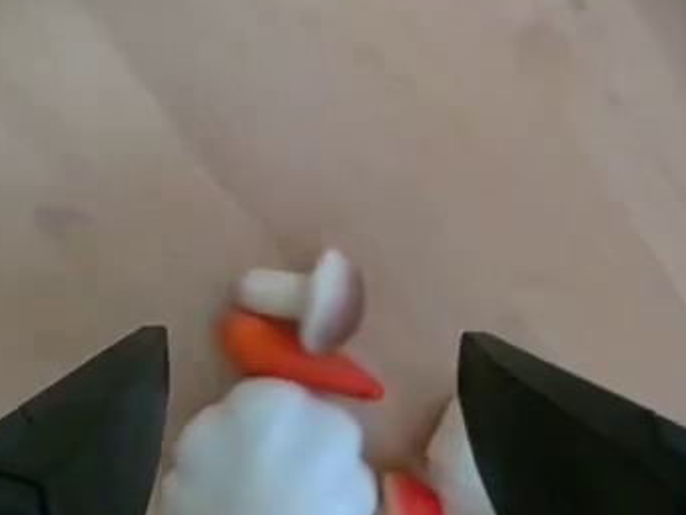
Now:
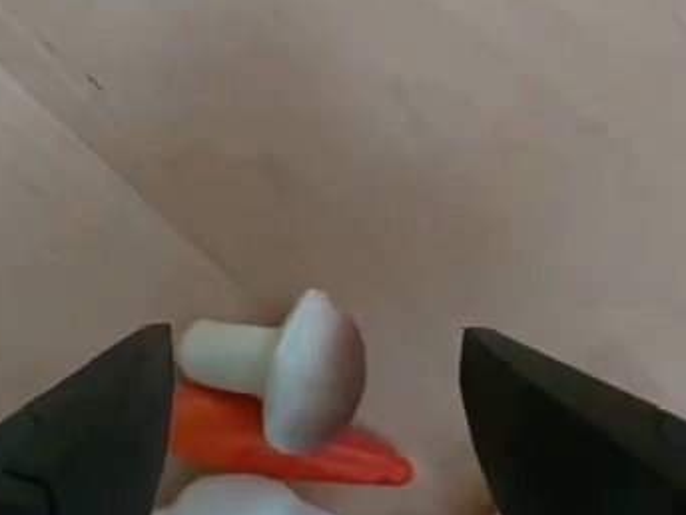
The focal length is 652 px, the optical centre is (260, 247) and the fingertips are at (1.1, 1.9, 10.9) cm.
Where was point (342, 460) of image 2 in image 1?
[341, 375]
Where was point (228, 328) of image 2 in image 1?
[273, 273]
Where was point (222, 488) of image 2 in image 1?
[261, 387]
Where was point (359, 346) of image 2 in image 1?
[360, 284]
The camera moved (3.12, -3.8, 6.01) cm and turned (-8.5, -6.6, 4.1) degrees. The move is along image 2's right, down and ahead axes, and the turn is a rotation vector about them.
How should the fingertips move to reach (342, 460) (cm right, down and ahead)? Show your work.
Same point in image 1: (341, 375)
Lens distortion: small
With the camera's turn undone = (341, 375) rotated by (8.5, 6.6, -4.1) degrees = (422, 270)
Disparity in y = 270 - 460 = -190 px
Pixels from centre = 270 - 247 = 23 px
Depth = (focal length · move down - pixels from centre · move ahead) / disparity = (652 · (-3.8) - 23 · 6.01) / (-190) = (-2477.6 - 138.23) / (-190) = -2615.83 / (-190) = 13.8 cm
Right of the camera = (x - centre x) · depth / focal length = (342 - 260) · 13.8 / 652 = 1.7 cm
Down from the camera = (y - centre y) · depth / focal length = (460 - 247) · 13.8 / 652 = 4.5 cm
Offset = (right, down, depth) - fingertips = (1.7, 4.5, 13.8) - (1.1, 1.9, 10.9) = (0.6, 2.6, 2.9) cm
Between the fingers? no
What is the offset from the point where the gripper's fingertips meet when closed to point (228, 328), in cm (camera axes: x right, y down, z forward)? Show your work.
Same point in image 1: (273, 273)
Lens distortion: small
With the camera's turn undone = (273, 273) rotated by (8.5, 6.6, -4.1) degrees = (347, 172)
Disparity in y = 172 - 328 = -156 px
Pixels from centre = 172 - 247 = -75 px
Depth = (focal length · move down - pixels from centre · move ahead) / disparity = (652 · (-3.8) - (-75) · 6.01) / (-156) = (-2477.6 - (-450.75)) / (-156) = -2026.85 / (-156) = 13.0 cm
Right of the camera = (x - centre x) · depth / focal length = (228 - 260) · 13.0 / 652 = -0.6 cm
Down from the camera = (y - centre y) · depth / focal length = (328 - 247) · 13.0 / 652 = 1.6 cm
Offset = (right, down, depth) - fingertips = (-0.6, 1.6, 13.0) - (1.1, 1.9, 10.9) = (-1.7, -0.3, 2.1) cm
Between the fingers? no
